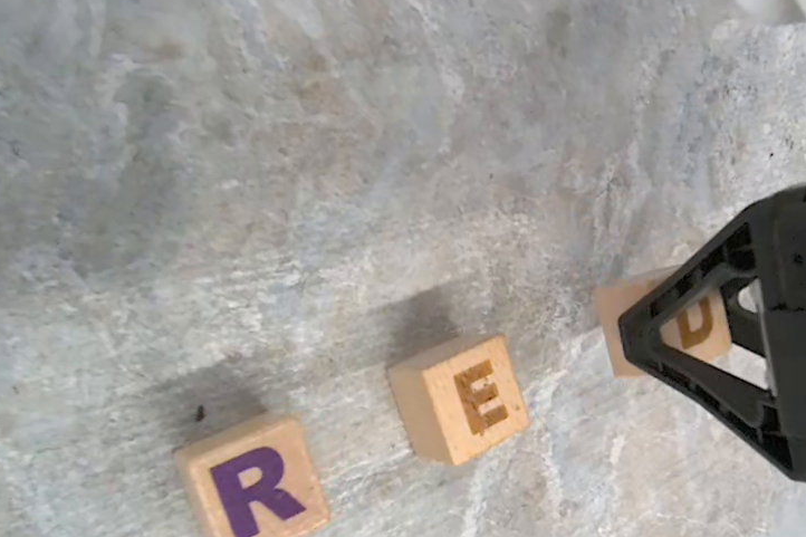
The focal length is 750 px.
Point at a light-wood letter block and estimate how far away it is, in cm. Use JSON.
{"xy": [459, 399], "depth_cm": 22.6}
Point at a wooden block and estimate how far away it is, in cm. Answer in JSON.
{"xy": [251, 478], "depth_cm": 19.5}
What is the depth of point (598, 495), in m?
0.29
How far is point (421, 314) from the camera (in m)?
0.25
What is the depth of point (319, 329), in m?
0.23
